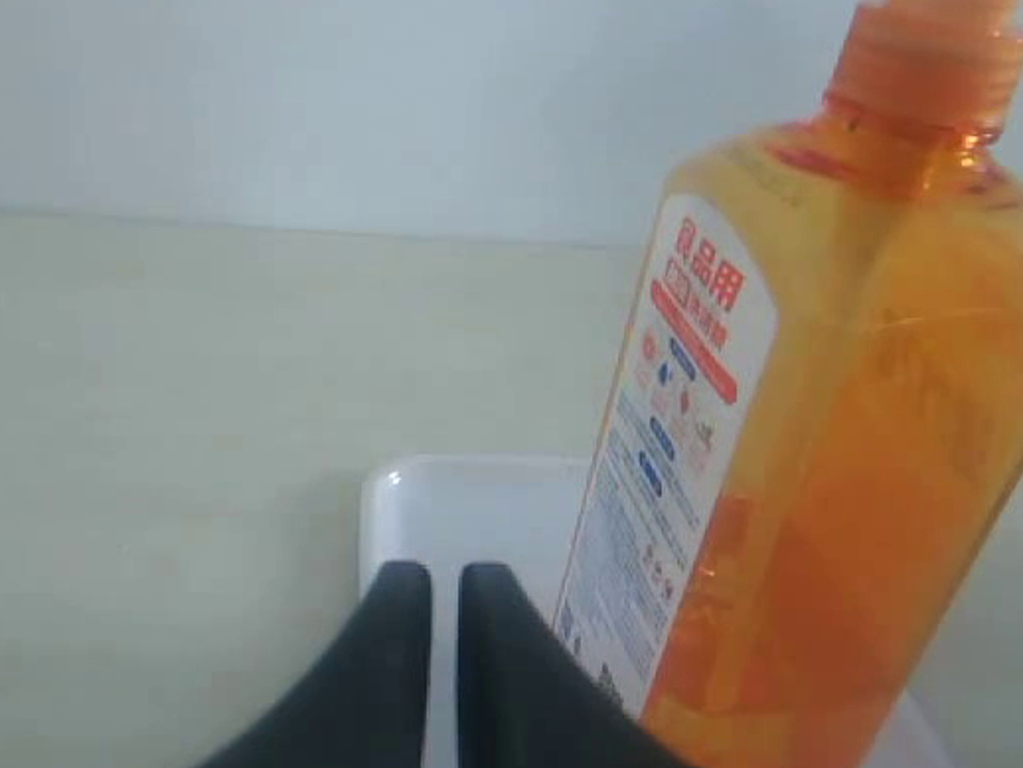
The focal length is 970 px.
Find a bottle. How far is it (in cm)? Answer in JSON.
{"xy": [856, 342], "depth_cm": 19.1}
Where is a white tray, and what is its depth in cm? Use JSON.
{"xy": [449, 514], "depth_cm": 42.8}
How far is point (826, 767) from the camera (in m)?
0.267
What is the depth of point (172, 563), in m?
0.389
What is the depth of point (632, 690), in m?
0.269
